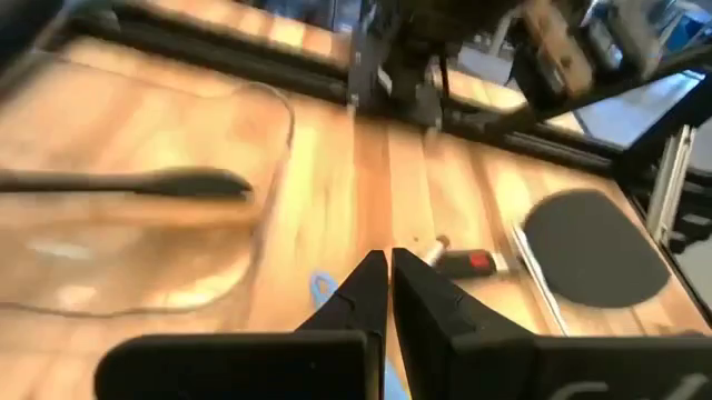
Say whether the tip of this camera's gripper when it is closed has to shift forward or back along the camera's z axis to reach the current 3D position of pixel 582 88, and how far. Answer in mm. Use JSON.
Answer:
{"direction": "forward", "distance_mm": 52}

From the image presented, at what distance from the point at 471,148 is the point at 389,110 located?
0.393 feet

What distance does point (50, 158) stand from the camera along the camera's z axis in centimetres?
28.5

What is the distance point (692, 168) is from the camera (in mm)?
579

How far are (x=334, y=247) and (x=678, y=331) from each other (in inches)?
14.38

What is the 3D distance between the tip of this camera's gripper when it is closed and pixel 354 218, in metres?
0.23

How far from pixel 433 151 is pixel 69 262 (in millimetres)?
366

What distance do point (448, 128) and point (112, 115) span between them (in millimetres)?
374

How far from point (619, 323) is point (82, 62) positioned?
0.60 metres

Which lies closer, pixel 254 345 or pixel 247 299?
pixel 254 345

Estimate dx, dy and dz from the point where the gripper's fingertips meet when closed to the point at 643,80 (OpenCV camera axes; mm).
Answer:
(106, -69, 35)

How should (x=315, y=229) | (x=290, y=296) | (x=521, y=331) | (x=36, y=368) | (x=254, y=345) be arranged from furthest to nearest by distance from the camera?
(x=315, y=229) → (x=290, y=296) → (x=36, y=368) → (x=521, y=331) → (x=254, y=345)

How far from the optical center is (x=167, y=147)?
326 millimetres

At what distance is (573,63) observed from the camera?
0.16 m

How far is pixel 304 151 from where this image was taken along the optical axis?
0.38 m

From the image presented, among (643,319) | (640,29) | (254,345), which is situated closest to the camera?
(254,345)

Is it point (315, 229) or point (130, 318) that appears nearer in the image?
point (130, 318)

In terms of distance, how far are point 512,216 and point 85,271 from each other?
0.40 m

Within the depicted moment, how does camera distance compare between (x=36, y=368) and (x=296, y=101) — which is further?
(x=296, y=101)

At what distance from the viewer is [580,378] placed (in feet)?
0.12

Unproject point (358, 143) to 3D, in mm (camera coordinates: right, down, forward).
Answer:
(1, -68, 411)

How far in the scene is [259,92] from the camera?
41.6cm

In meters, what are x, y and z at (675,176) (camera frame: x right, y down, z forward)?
(0.417, -0.036, 0.468)

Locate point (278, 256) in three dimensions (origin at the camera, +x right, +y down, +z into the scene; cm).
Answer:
(-6.4, 4.2, 29.0)

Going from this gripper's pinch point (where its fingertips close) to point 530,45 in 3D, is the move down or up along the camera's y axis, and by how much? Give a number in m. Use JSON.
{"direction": "up", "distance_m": 0.096}

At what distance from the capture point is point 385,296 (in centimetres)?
7.4

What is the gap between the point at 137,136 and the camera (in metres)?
0.32
